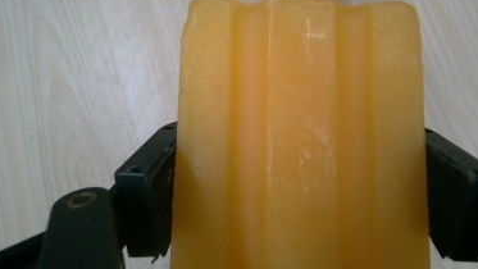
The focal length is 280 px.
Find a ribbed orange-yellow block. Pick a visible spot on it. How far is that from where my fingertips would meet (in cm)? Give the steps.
Where the fingertips would meet: pixel (286, 131), depth ≈ 11.2 cm
Ribbed orange-yellow block: pixel (300, 174), depth ≈ 7.1 cm
Forward = object depth - fingertip depth = 7.1 - 11.2 = -4.1 cm
Right of the fingertips ≈ 0.0 cm
Down from the fingertips ≈ 0.9 cm
Distance = √(forward² + right² + down²) = √((-4.1)² + 0.0² + 0.9²) = 4.2 cm
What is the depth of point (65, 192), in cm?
16.1
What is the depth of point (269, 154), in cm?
7.2
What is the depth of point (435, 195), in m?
0.073
